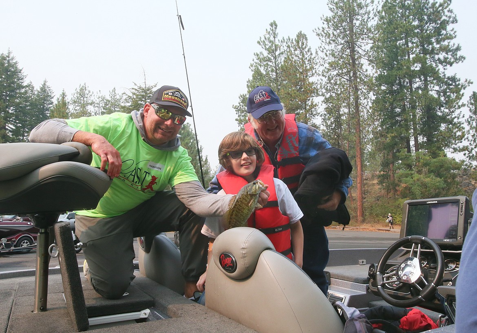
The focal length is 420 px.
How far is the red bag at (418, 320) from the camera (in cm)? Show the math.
Edges: (399, 326), (438, 326)
True size ~ 21.5 cm
Size in the image = 438 - 399 = 39 px
Depth = focal length * true size / size in the image = 420 * 21.5 / 39 = 231.5 cm
